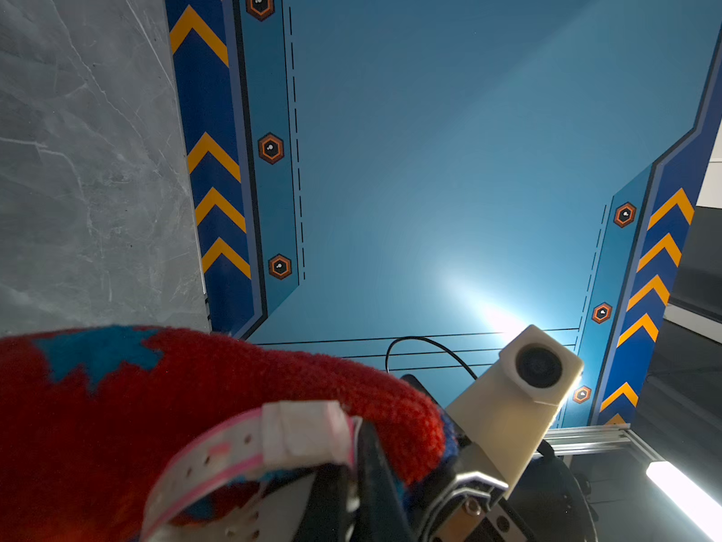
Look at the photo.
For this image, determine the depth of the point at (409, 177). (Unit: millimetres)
546 mm
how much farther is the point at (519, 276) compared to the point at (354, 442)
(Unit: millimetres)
540 mm
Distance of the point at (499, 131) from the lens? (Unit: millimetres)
536 mm
